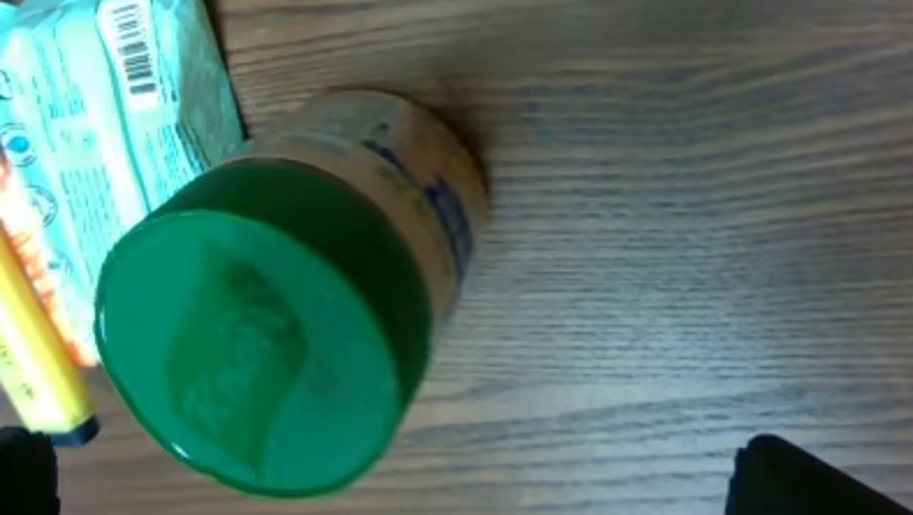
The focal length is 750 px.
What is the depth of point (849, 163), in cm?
17.5
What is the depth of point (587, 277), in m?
0.207
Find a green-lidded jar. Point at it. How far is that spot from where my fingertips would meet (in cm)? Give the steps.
Where the fingertips would meet: pixel (394, 471), depth ≈ 9.5 cm
Green-lidded jar: pixel (281, 279), depth ≈ 13.4 cm
Ahead = object depth - fingertip depth = 13.4 - 9.5 = 3.9 cm
Right of the fingertips ≈ -2.0 cm
Down from the fingertips ≈ -2.0 cm
Straight-line distance = sqrt(ahead^2 + right^2 + down^2) = sqrt(3.9^2 + (-2.0)^2 + (-2.0)^2) = 4.8 cm
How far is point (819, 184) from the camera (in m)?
0.179
